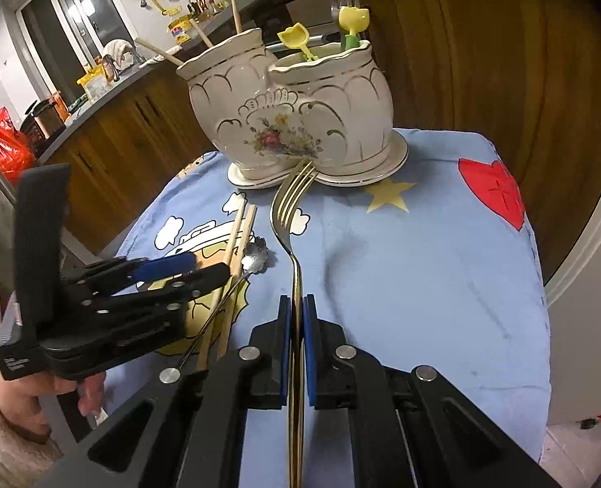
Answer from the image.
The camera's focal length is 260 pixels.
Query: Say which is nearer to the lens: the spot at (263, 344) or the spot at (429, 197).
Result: the spot at (263, 344)
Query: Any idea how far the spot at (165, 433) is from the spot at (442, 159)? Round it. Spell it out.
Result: twenty-six centimetres
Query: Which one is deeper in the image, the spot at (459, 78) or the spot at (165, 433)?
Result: the spot at (459, 78)
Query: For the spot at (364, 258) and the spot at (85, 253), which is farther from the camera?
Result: the spot at (85, 253)
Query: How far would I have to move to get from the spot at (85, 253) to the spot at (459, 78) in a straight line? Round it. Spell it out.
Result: one hundred seventy-seven centimetres
